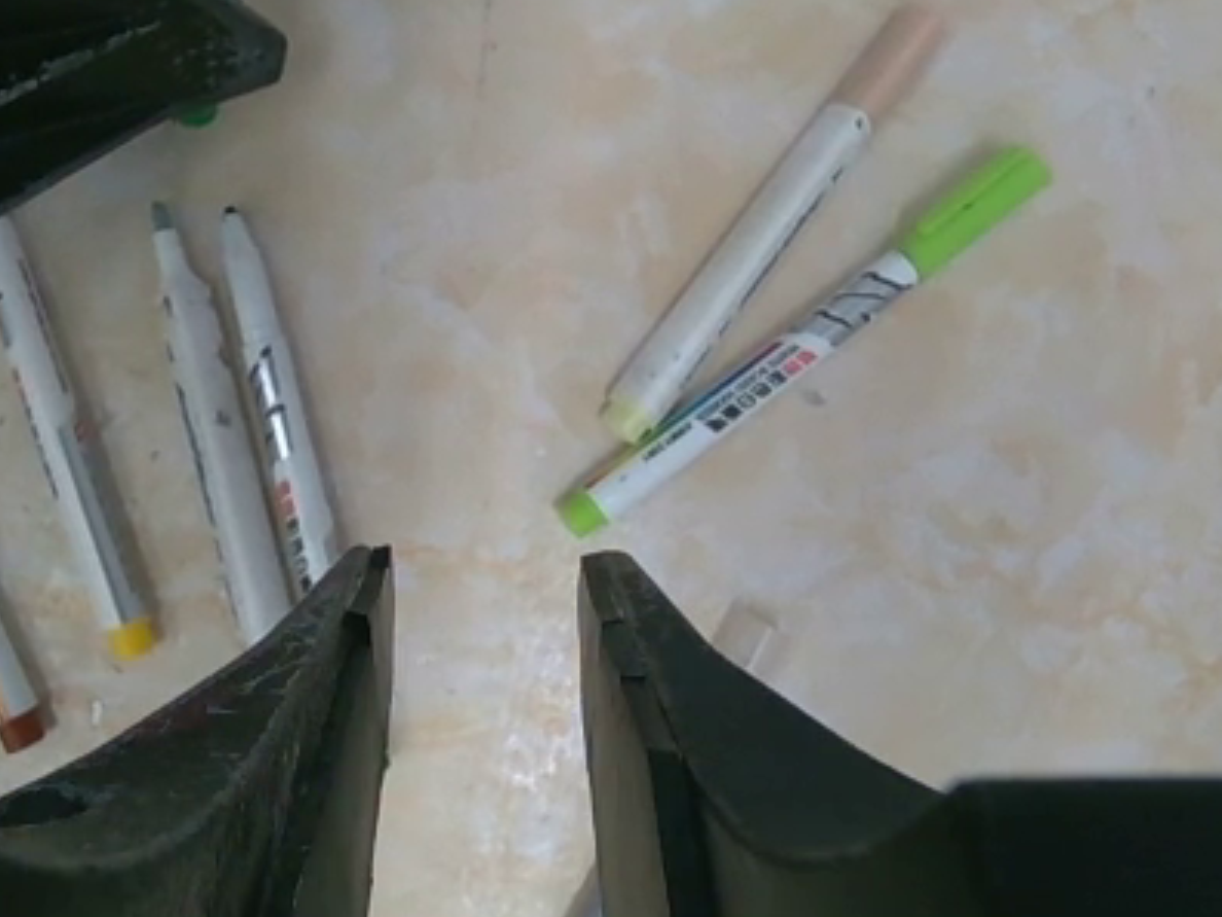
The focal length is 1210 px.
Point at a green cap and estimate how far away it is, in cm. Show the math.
Position in the image: (1010, 177)
Edges: (910, 258), (1038, 156)
Size in pixels = sqrt((1038 - 910)^2 + (258 - 156)^2) = 164 px
Real size ≈ 3.9 cm
Depth = focal length * real size / size in pixels = 1210 * 3.9 / 164 = 28.8 cm
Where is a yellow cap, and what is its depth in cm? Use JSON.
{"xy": [134, 640], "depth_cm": 26.5}
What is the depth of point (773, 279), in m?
0.288
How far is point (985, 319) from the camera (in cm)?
29.3
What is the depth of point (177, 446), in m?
0.274
